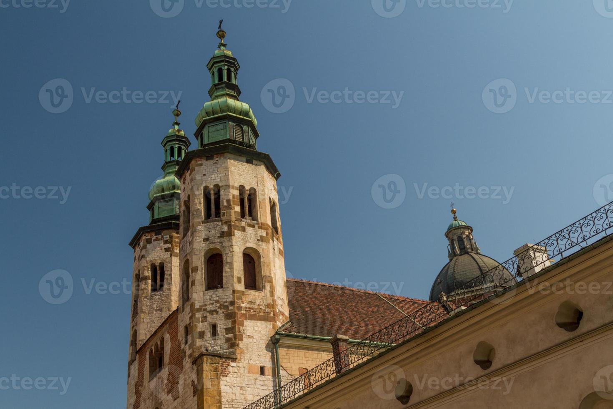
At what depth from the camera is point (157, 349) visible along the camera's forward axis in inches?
1234

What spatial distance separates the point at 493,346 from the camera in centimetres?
1449

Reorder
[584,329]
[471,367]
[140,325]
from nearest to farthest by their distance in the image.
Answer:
[584,329], [471,367], [140,325]

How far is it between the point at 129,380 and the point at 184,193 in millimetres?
10951

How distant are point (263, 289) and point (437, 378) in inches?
531

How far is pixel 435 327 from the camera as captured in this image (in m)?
15.6

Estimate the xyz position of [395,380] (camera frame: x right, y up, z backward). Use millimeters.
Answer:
(2372, -4683, -16797)

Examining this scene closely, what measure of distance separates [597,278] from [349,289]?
74.7 feet

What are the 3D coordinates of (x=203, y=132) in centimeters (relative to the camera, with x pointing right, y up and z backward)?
(-540, 378, -3297)

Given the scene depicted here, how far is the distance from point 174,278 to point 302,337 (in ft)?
42.2

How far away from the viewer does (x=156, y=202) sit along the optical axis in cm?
4062

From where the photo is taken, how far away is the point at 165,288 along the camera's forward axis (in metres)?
37.2

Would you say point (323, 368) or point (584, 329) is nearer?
point (584, 329)

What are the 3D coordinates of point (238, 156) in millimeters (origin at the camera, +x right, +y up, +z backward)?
(-3330, 2347, -30984)

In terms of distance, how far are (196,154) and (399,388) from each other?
58.7ft

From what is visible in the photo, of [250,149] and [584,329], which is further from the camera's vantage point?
[250,149]

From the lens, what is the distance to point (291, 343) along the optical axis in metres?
26.9

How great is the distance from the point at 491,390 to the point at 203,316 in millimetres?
15317

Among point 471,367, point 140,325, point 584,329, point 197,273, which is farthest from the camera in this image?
point 140,325

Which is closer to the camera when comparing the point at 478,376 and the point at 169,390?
the point at 478,376

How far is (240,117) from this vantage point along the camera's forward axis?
33094mm

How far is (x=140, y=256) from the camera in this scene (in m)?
38.6

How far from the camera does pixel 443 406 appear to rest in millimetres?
15242
